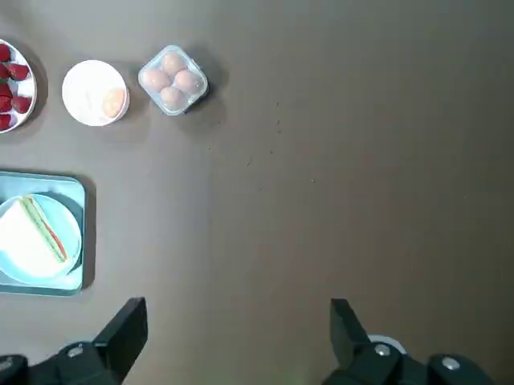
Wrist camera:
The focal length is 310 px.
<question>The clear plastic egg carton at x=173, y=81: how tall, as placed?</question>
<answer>58 millimeters</answer>
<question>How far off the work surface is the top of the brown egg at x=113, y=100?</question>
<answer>36 millimeters</answer>
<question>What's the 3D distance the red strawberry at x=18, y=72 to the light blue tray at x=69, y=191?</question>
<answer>241 millimeters</answer>
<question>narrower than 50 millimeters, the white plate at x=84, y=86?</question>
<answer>no</answer>
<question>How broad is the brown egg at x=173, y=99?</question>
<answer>39 millimeters</answer>
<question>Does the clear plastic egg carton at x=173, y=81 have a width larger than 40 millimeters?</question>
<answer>yes</answer>
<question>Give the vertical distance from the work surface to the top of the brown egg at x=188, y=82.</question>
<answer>52 millimeters</answer>
